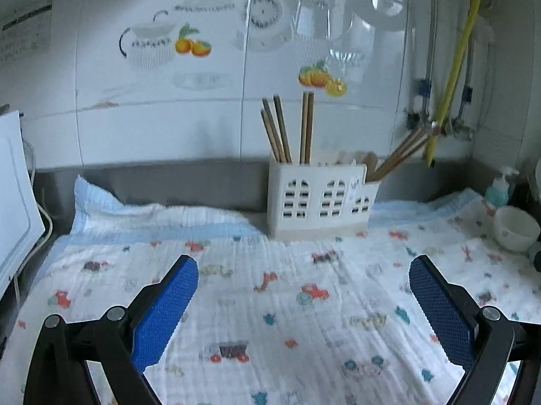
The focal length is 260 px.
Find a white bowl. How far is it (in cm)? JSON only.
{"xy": [513, 237], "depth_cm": 40.8}
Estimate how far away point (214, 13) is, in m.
0.361
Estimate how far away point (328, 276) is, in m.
0.371
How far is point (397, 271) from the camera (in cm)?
38.8
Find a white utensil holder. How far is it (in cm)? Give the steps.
Position in the image: (323, 198)
Opposite edges: (320, 153), (325, 237)
Apparent size = sqrt((325 - 320)^2 + (237 - 153)^2) = 84 px
Real size ≈ 15.0 cm
Distance from the camera = focal length * real size / apparent size = 260 * 15.0 / 84 = 46.4 cm
